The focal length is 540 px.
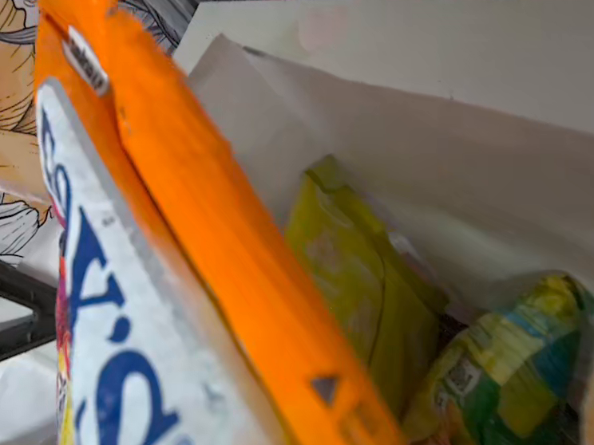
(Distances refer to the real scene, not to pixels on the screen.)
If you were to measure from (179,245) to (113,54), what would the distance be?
0.033 metres

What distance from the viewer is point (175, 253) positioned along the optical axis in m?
0.072

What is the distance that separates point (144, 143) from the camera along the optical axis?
0.076 metres

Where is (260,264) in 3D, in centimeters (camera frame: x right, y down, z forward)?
(-0.5, 0.5, 6.9)

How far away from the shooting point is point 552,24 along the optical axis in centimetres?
42.8

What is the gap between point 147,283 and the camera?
68 mm

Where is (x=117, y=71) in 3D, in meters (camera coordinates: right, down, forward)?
(-0.029, -0.023, 0.082)

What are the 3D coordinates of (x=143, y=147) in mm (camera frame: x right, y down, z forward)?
(-23, -10, 76)

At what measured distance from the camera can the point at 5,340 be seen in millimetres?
190

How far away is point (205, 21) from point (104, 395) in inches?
23.47

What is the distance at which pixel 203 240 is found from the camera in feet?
0.230

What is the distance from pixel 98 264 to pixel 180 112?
2.4cm

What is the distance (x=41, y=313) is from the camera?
19.8 cm

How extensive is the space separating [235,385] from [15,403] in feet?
0.588

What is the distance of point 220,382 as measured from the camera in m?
0.062

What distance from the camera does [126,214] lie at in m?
0.073
